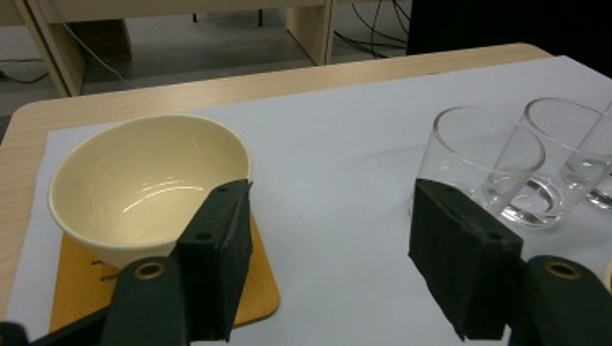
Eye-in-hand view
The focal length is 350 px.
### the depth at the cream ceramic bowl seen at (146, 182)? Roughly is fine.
27 cm.

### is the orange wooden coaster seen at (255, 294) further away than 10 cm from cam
Yes.

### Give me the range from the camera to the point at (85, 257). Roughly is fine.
25 cm.

